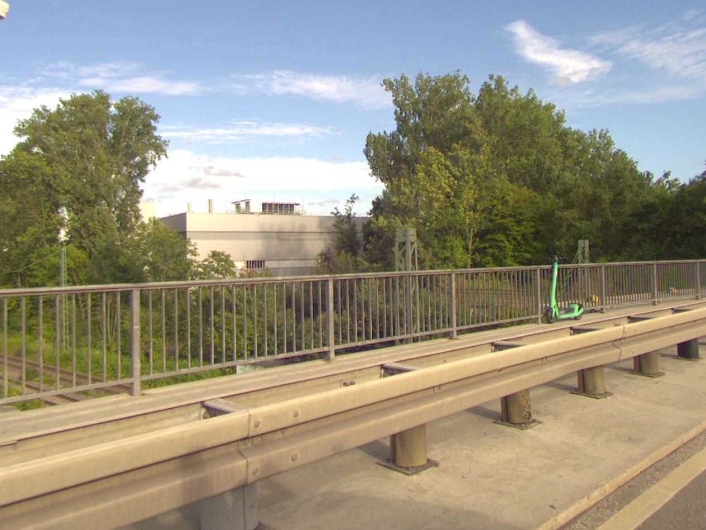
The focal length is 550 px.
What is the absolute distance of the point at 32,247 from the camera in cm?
7380

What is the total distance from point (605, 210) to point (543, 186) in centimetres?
1468

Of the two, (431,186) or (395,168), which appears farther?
(395,168)

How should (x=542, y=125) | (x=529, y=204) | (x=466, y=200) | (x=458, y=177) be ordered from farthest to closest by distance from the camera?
(x=542, y=125) > (x=458, y=177) > (x=529, y=204) > (x=466, y=200)

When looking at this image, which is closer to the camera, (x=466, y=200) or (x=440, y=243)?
(x=466, y=200)

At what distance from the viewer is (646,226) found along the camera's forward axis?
47.0 metres

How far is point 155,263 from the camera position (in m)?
52.0

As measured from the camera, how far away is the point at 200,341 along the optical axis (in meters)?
53.3

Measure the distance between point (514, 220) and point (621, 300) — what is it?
40688 mm

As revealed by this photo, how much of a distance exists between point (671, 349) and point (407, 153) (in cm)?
7100

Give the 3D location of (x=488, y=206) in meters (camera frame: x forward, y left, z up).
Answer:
(55.17, -12.89, 5.51)

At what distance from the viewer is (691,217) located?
4431 cm

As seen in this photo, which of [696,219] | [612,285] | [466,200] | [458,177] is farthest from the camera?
[458,177]

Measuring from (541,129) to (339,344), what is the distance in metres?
46.2

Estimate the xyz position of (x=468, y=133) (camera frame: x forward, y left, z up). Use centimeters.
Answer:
(7310, -1475, 1633)

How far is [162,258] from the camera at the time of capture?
52.9m

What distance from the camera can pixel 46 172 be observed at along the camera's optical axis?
68011mm

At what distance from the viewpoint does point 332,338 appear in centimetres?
3863

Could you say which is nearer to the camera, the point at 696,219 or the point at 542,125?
the point at 696,219

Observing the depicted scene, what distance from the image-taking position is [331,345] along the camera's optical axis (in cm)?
3890

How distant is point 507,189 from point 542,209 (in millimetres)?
6236

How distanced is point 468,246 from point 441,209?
928cm

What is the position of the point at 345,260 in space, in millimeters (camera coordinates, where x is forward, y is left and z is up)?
(64882, 1043, 493)
